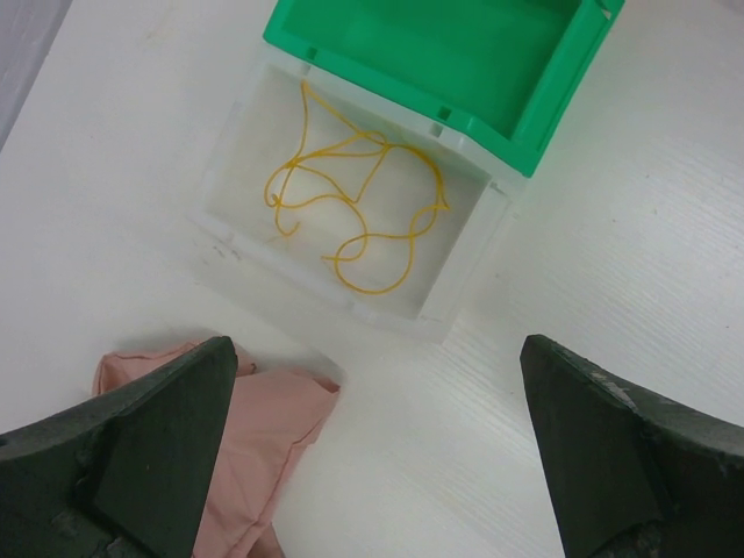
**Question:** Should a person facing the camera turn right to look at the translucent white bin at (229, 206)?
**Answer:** yes

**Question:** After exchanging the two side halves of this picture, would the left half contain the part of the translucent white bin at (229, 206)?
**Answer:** no

